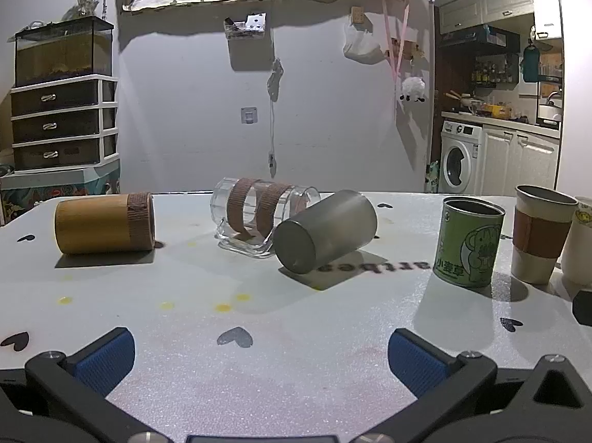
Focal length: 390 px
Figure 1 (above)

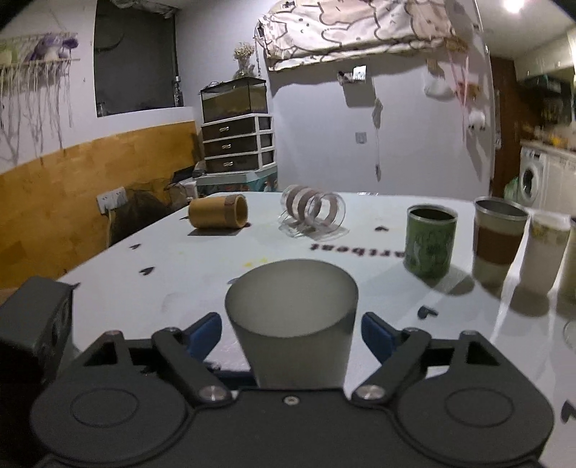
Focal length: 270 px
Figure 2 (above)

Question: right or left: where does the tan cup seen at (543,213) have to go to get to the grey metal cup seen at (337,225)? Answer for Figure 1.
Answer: left

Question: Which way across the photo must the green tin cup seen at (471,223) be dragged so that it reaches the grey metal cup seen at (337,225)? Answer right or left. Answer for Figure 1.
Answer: left

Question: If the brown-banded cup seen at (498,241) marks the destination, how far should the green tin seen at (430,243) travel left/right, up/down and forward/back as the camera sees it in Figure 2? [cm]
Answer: 7.4 to the right, 0.2 up and 5.4 back

